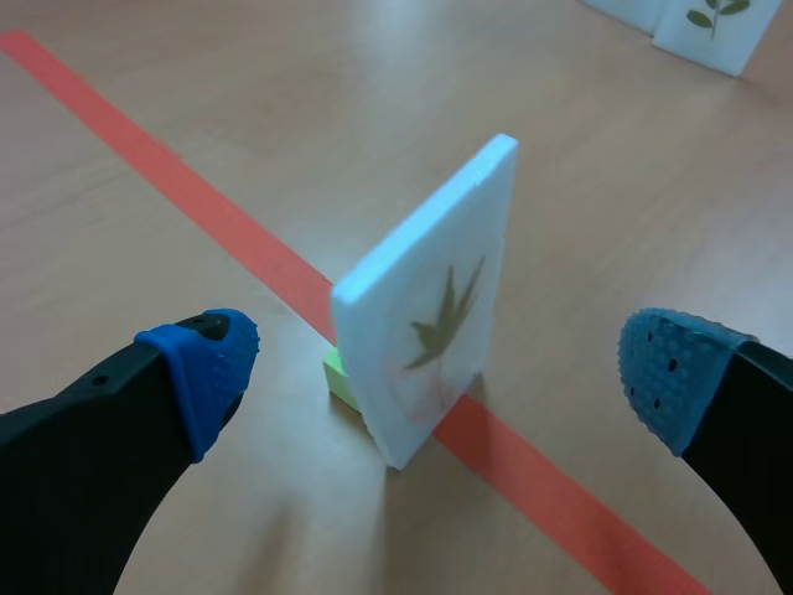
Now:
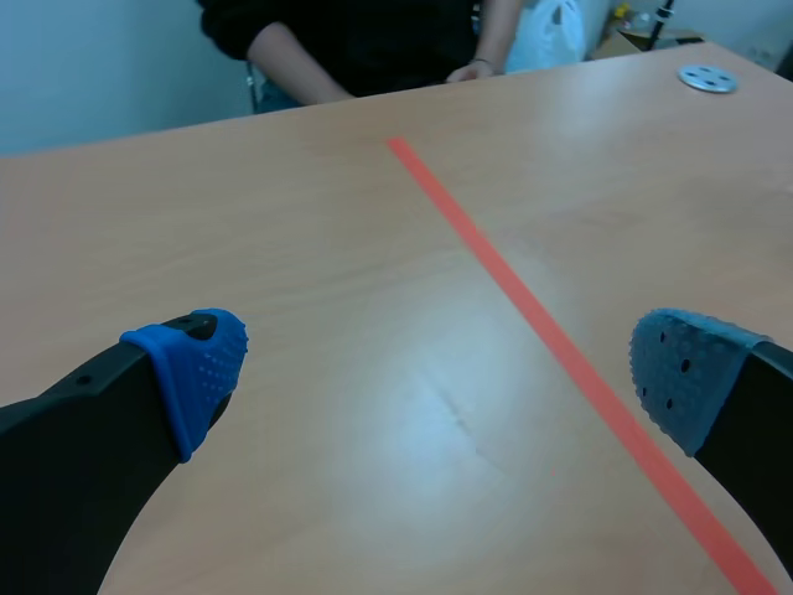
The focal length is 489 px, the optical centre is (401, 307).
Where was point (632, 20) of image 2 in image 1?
out of view
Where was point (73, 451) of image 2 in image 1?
on the gripper
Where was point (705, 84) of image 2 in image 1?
out of view
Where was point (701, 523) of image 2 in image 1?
[560, 488]
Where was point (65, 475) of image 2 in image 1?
on the gripper
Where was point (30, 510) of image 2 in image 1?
on the gripper
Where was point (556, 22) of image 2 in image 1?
out of view
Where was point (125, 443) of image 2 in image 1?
on the gripper
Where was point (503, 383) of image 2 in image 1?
hidden
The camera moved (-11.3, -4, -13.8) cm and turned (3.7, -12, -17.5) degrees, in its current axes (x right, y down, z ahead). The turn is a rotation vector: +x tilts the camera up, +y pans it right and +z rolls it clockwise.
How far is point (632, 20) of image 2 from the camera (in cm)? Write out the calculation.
In image 1: out of view, so can't triangulate
Depth by eye ≈ 147.9 cm
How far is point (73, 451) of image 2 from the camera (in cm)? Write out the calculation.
In image 1: it moves with the camera, so can't triangulate
Depth by eye ≈ 6.7 cm
